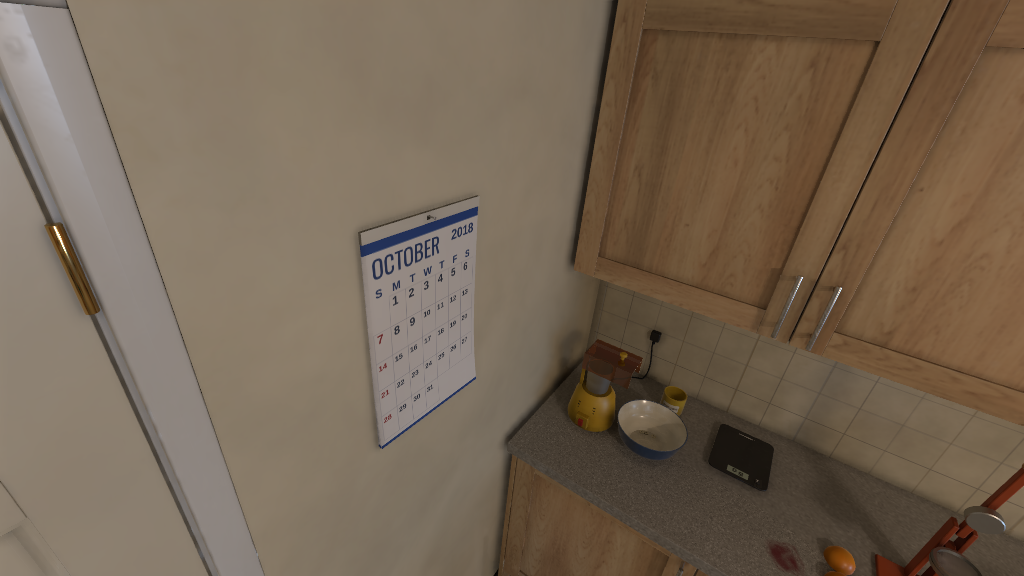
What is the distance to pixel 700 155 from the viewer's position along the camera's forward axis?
1034 mm

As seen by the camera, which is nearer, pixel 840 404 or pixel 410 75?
pixel 410 75

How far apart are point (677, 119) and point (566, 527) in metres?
1.286

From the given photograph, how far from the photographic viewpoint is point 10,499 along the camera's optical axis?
1.358 ft

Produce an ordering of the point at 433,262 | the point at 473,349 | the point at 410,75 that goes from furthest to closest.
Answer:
the point at 473,349, the point at 433,262, the point at 410,75

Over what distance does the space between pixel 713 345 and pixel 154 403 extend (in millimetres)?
1520

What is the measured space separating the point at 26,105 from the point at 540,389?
1.380m

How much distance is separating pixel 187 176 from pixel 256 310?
0.582 ft

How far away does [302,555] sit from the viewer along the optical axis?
0.766 metres

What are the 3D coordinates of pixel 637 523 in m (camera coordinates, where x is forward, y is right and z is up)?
(1.174, 0.343, -0.643)

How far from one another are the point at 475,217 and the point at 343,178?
0.312 metres

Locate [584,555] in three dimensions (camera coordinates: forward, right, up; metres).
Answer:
(1.432, 0.241, -0.891)

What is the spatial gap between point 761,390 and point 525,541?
100.8 centimetres

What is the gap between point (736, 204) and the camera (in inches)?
40.45

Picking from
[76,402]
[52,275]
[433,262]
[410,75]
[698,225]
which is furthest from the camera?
[698,225]

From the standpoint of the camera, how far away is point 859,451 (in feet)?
4.490

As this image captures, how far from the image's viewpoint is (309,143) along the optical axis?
1.726 feet

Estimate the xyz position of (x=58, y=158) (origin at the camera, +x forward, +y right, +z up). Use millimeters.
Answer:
(355, -375, 107)

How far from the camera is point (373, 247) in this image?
659 mm

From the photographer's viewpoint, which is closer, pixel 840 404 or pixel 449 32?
pixel 449 32

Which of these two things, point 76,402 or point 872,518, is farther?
point 872,518

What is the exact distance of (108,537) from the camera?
19.66 inches

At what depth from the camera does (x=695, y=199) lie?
3.528ft
